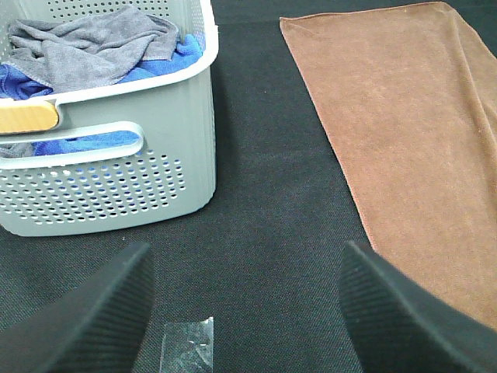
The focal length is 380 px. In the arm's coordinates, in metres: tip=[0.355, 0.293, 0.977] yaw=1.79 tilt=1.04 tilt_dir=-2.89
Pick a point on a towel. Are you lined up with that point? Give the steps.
Towel: pixel (411, 148)
Spot straight below the gripper: below the image
Error right in the image ≈ 0.204 m
Error up in the image ≈ 0.276 m
Image right, in the arm's axes = (cos(yaw), sin(yaw)) = (cos(1.79), sin(1.79)) = (-0.217, 0.976)
Image up, in the arm's axes = (-sin(yaw), cos(yaw)) = (-0.976, -0.217)
Move = error right × image right + error up × image up = 0.204 × (-0.217, 0.976) + 0.276 × (-0.976, -0.217) = (-0.314, 0.139) m
Goal = tip + move = (0.355, 0.293) + (-0.314, 0.139) = (0.041, 0.432) m
Distance to move = √((-0.314)² + 0.139²) = 0.343 m
Lined up (within 0.02 m)? 0.343 ≥ 0.02, so no
